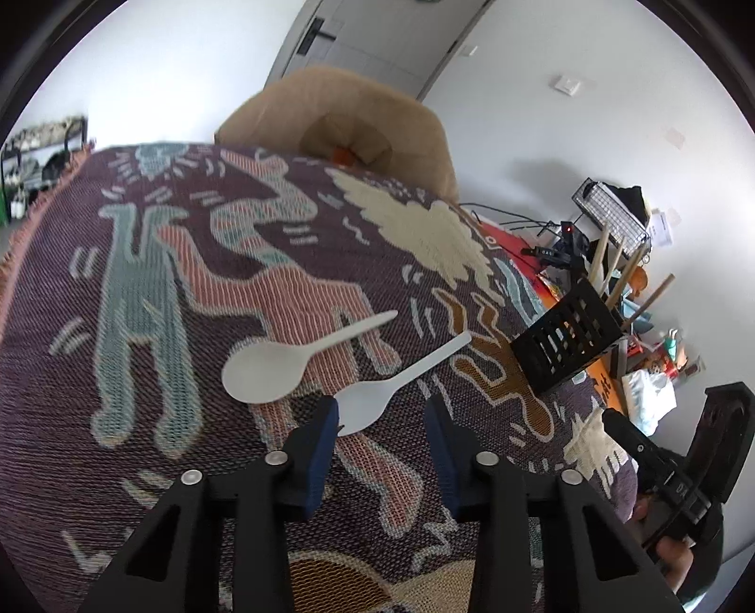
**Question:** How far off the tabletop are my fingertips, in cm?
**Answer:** 4.8 centimetres

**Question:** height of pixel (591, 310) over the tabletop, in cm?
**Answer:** 10.4 centimetres

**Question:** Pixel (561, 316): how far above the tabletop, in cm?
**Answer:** 7.2 centimetres

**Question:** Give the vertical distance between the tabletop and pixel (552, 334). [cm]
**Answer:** 5.3 centimetres

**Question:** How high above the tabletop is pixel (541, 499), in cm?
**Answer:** 10.9 centimetres

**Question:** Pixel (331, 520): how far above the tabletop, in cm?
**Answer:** 0.0 centimetres

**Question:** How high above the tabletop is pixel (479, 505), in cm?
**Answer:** 10.0 centimetres

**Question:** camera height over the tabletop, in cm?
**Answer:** 15.7 centimetres

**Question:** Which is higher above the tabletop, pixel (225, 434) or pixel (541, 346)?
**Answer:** pixel (541, 346)

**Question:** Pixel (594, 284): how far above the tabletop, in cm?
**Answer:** 12.1 centimetres

